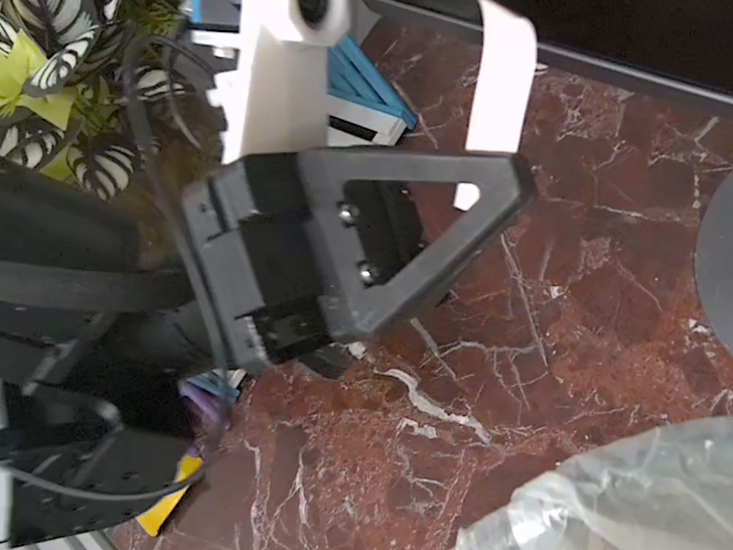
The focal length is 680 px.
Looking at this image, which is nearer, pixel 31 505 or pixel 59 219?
pixel 59 219

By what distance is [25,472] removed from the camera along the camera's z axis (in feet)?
1.02

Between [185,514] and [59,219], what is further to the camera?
[185,514]

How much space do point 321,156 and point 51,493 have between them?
17.8 centimetres

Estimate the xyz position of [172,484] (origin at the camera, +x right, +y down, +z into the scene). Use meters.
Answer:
(-0.083, 0.090, 0.343)

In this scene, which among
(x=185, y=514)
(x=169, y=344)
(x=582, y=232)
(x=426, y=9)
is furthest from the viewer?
(x=185, y=514)

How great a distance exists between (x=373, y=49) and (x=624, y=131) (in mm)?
332

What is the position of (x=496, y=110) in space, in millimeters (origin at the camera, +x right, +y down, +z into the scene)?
(45, -52, 229)

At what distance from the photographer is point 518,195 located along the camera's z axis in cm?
22.3

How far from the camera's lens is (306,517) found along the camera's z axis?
0.54 metres

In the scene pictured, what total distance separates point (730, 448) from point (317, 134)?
0.20 metres

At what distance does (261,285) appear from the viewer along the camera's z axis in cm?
24.5

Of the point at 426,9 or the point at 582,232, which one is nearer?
the point at 426,9

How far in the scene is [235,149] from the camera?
27.4 centimetres

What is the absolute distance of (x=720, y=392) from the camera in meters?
0.39

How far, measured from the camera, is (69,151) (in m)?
0.48

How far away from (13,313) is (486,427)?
0.30 meters

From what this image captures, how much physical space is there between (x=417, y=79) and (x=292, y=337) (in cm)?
49.6

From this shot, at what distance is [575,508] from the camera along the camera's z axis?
0.15 m

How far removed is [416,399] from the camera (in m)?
0.53

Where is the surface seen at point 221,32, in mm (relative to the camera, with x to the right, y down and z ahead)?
(-49, -82, 277)

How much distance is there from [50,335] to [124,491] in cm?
7.6

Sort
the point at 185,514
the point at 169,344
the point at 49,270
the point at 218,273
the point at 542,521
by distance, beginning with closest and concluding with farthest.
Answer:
1. the point at 542,521
2. the point at 218,273
3. the point at 49,270
4. the point at 169,344
5. the point at 185,514
